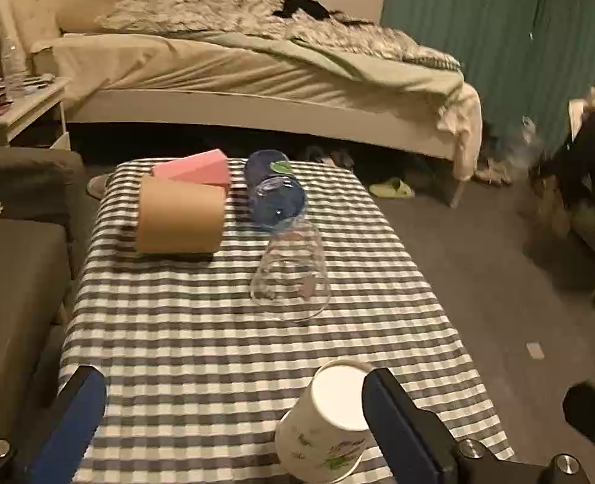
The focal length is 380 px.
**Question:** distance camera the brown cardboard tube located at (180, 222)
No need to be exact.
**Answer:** The brown cardboard tube located at (180, 222) sits about 361 millimeters away.

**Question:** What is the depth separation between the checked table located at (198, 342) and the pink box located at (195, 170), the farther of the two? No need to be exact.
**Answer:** My estimate is 141 millimeters.

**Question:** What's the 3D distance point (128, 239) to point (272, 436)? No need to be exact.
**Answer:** Somewhere around 275 millimeters.

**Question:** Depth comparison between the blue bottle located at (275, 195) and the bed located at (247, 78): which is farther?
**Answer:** The bed, it's more distant.

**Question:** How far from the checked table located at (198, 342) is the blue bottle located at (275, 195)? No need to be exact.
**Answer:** Just about 204 millimeters.

